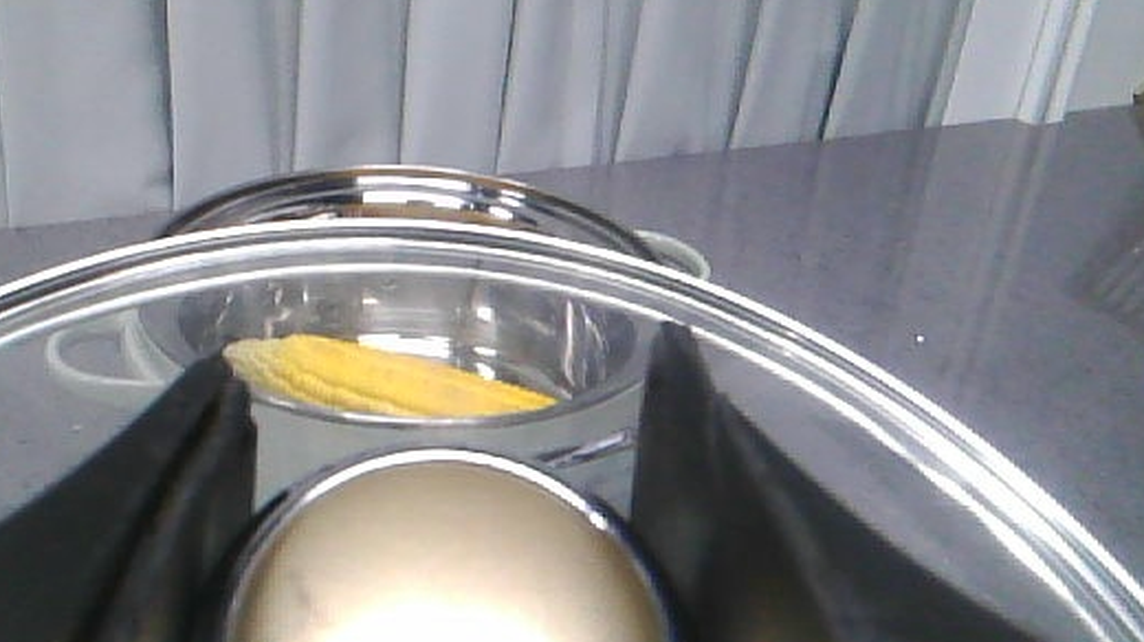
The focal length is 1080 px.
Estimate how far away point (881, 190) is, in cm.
99.3
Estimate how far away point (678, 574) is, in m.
0.11
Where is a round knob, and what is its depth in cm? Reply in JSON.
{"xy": [447, 627], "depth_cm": 9.3}
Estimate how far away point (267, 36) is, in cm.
80.9
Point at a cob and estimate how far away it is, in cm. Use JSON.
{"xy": [390, 377], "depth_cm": 49.5}
